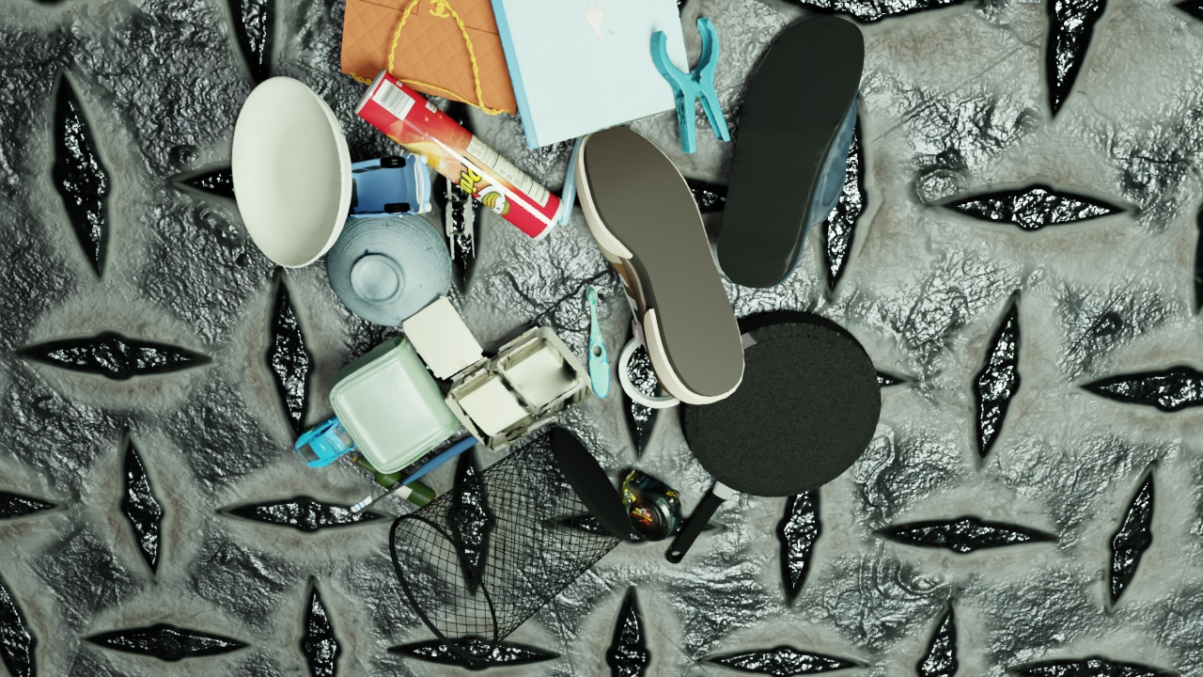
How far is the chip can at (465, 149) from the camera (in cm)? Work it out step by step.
Opposite edges: (367, 89), (555, 224)
Real span parallel to the image plane ≈ 22.7 cm
Span in pixels = √((555 - 367)² + (224 - 89)²) = 231 px
Focal length ≈ 860 px
Depth = focal length × real span / span in pixels = 860 × 22.7 / 231 = 84.5 cm
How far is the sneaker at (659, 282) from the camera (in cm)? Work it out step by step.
Opposite edges: (603, 129), (725, 397)
Real span parallel to the image plane ≈ 30.4 cm
Span in pixels = √((725 - 603)² + (397 - 129)²) = 294 px
Depth = focal length × real span / span in pixels = 860 × 30.4 / 294 = 88.9 cm
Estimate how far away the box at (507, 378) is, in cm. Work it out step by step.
Opposite edges: (443, 296), (534, 431)
Real span parallel to the image plane ≈ 17.8 cm
Span in pixels = √((534 - 443)² + (431 - 296)²) = 163 px
Depth = focal length × real span / span in pixels = 860 × 17.8 / 163 = 93.9 cm
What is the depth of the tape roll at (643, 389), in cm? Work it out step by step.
Opposite edges: (630, 339), (674, 407)
Real span parallel to the image plane ≈ 9.0 cm
Span in pixels = √((674 - 630)² + (407 - 339)²) = 81 px
Depth = focal length × real span / span in pixels = 860 × 9.0 / 81 = 95.6 cm
